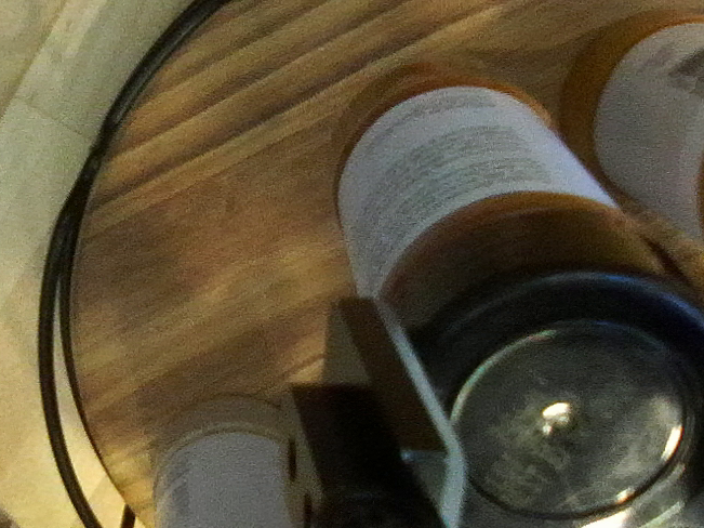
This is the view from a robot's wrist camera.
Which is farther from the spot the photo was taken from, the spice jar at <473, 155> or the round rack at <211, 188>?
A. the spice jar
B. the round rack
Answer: B.
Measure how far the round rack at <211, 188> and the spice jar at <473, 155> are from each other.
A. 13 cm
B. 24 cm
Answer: A.
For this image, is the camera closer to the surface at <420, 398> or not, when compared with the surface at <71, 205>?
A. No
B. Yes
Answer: B.
